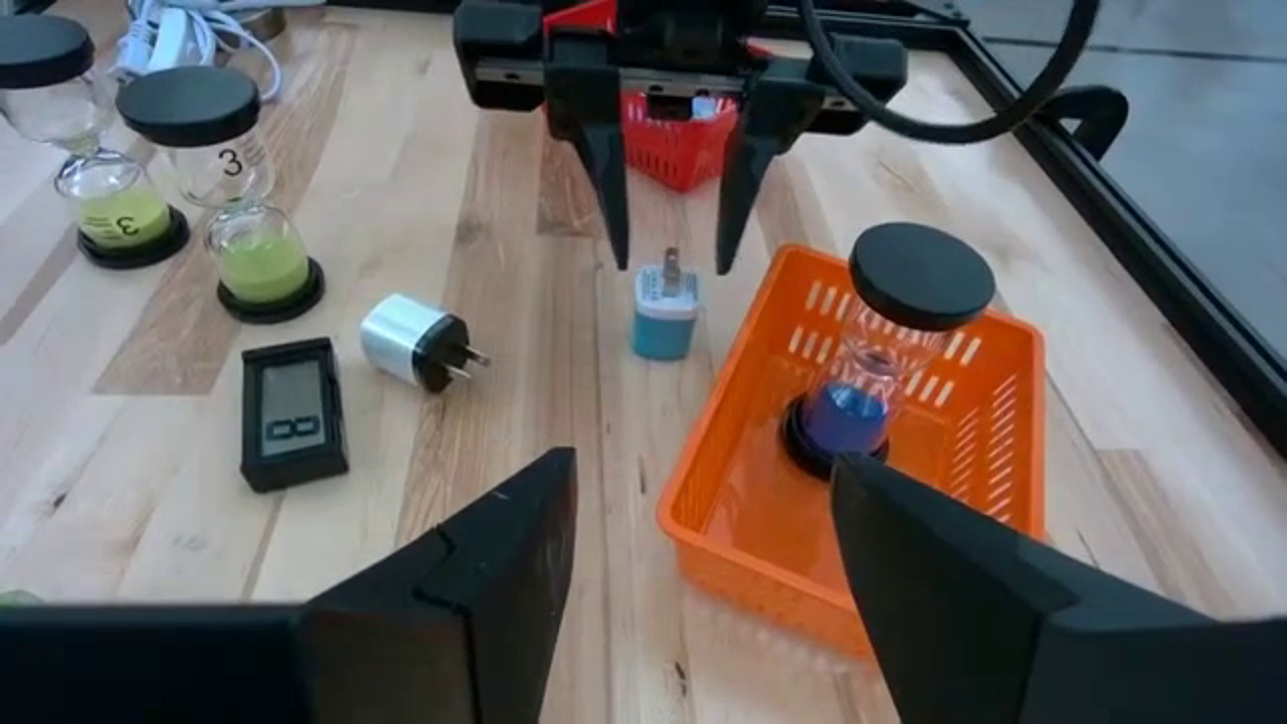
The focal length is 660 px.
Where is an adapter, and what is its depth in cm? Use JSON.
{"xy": [417, 348], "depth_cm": 26.6}
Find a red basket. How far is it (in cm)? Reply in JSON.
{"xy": [672, 147], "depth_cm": 38.1}
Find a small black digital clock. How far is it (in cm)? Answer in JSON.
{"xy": [292, 411], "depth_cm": 25.9}
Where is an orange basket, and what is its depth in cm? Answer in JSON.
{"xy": [745, 511], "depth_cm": 26.1}
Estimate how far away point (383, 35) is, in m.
0.503
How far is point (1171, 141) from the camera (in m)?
2.506
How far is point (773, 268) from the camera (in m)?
0.278
